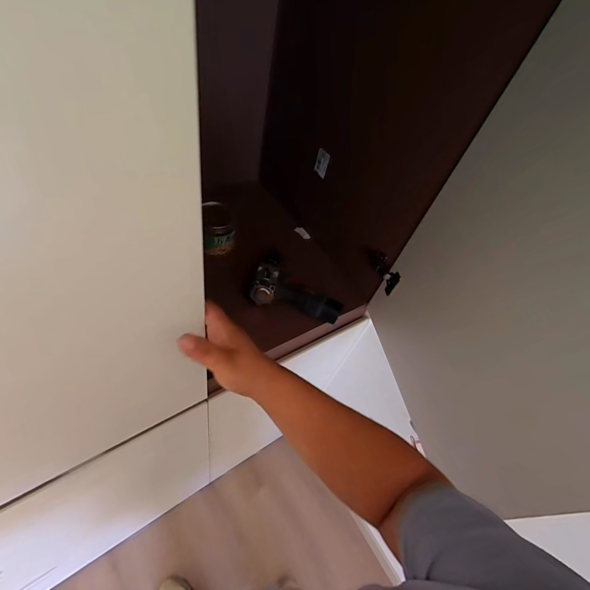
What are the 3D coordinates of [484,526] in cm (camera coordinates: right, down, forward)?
(17.9, 21.8, 29.6)

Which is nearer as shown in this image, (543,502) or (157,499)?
(543,502)

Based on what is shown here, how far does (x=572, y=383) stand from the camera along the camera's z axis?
0.35 metres

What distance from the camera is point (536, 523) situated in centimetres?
40.4

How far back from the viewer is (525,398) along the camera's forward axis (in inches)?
16.81

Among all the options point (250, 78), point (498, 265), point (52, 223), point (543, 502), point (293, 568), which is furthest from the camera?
point (293, 568)

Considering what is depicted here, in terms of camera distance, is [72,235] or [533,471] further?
[72,235]

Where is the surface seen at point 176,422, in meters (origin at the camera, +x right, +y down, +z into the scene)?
(-0.503, 0.541, 1.330)

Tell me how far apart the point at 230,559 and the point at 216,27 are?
5.755ft

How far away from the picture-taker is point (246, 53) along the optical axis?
2.726 ft

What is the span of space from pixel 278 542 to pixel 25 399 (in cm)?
115.2

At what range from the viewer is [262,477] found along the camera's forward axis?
1356mm

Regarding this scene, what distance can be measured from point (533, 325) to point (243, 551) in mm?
1399

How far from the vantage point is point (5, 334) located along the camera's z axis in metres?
0.56

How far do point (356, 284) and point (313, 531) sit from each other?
1109 mm

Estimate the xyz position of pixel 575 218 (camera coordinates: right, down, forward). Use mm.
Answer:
(215, -59, 241)

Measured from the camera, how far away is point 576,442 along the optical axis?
385 mm

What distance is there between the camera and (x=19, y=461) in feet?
1.80

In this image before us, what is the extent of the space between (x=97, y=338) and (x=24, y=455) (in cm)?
22.9

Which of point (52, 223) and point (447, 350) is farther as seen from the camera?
point (52, 223)

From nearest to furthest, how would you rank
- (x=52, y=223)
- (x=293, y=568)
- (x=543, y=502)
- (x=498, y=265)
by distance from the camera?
1. (x=498, y=265)
2. (x=543, y=502)
3. (x=52, y=223)
4. (x=293, y=568)

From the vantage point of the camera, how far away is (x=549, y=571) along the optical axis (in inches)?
9.70

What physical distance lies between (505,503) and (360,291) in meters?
0.48
